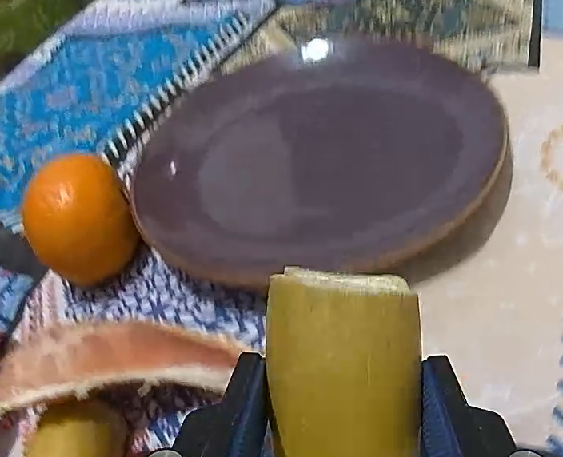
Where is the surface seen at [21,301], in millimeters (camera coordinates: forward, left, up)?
(257, 152, -40)

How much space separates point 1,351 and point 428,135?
25.6 centimetres

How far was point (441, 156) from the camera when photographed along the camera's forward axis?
0.225 m

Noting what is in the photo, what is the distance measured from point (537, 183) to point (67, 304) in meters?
0.244

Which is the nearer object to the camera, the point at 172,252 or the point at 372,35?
the point at 172,252

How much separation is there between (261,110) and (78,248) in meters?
0.136

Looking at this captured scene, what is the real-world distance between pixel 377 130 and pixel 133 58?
0.287m

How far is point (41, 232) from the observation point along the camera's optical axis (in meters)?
0.220

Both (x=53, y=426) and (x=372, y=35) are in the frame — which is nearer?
(x=53, y=426)

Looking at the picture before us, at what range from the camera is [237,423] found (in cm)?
8.9

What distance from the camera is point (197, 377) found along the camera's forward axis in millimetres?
163

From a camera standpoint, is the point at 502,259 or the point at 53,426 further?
the point at 502,259

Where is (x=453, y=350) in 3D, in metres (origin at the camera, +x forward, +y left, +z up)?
(0.169, -0.062, -0.045)

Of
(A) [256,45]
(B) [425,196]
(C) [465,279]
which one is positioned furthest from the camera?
(A) [256,45]

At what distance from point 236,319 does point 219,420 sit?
0.384ft

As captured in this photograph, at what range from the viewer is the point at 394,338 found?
0.316 ft

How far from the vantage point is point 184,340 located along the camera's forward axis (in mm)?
183

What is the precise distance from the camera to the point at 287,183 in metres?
0.249

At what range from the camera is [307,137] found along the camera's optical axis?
0.878 ft

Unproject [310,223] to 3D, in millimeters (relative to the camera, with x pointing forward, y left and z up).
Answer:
(225, -13, 2)

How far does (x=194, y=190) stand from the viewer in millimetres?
260

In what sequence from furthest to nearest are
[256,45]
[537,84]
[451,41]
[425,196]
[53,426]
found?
[256,45]
[451,41]
[537,84]
[425,196]
[53,426]

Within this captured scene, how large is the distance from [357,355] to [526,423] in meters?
0.093
